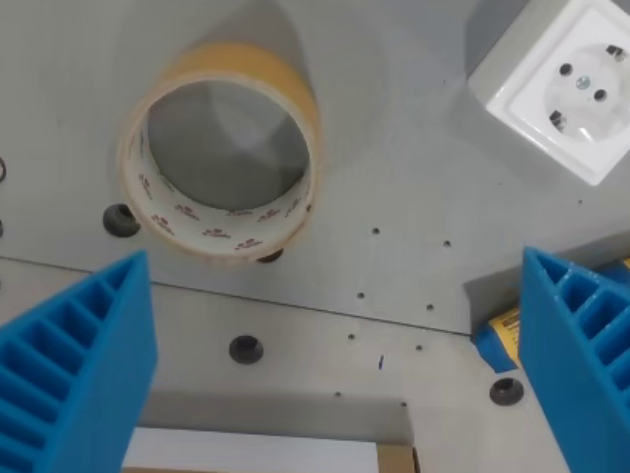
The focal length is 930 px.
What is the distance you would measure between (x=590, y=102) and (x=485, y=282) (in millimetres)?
112

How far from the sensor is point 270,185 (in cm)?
44.6

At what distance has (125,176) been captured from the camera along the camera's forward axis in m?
0.392

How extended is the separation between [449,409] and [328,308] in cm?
9.0

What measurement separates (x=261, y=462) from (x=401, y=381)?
8.5 centimetres

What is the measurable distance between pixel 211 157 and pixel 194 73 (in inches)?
2.78

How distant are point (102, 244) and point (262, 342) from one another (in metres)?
0.095

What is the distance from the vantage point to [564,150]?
1.267ft

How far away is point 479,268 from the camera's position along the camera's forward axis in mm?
464

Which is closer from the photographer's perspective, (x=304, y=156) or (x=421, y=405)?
(x=304, y=156)

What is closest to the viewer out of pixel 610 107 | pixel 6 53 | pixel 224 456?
pixel 610 107

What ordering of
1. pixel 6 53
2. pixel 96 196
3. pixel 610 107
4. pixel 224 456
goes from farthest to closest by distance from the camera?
pixel 224 456, pixel 96 196, pixel 6 53, pixel 610 107

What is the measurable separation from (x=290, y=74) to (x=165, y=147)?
2.80 inches

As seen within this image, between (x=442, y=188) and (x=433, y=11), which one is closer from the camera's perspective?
(x=433, y=11)

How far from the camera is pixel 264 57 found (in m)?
0.408

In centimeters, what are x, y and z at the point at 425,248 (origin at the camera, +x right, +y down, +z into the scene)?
(5.5, 0.6, 46.0)

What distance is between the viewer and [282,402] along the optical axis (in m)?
0.498

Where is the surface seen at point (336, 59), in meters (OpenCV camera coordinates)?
(0.010, -0.080, 0.422)

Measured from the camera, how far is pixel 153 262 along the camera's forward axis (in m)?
0.463

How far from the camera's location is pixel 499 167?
0.442 m

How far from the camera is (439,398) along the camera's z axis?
496mm

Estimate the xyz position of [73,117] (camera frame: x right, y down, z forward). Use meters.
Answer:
(-0.111, -0.055, 0.435)

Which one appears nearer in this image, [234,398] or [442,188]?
[442,188]
